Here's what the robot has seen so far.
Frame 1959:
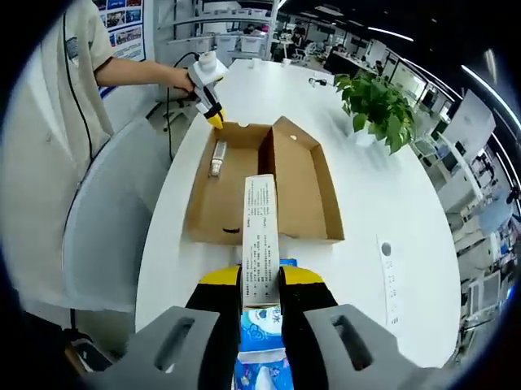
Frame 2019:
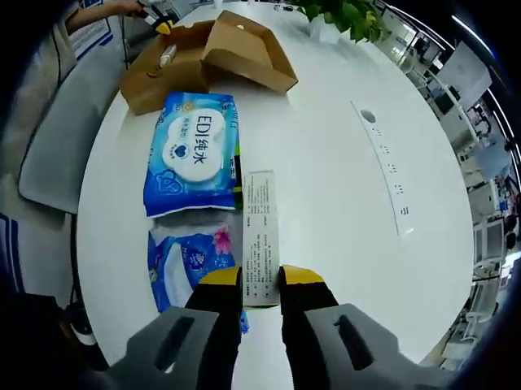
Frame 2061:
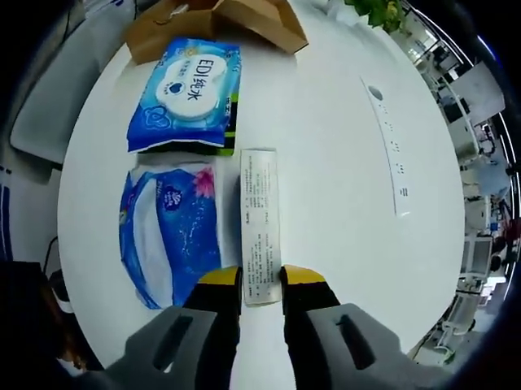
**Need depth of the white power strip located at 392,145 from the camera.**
Roughly 9.2 inches.

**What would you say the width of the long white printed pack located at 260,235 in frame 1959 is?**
Roughly 1.0 inches.

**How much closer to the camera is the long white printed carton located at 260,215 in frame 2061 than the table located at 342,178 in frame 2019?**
4.5 inches.

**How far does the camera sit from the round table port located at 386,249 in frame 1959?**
Roughly 14.0 inches.

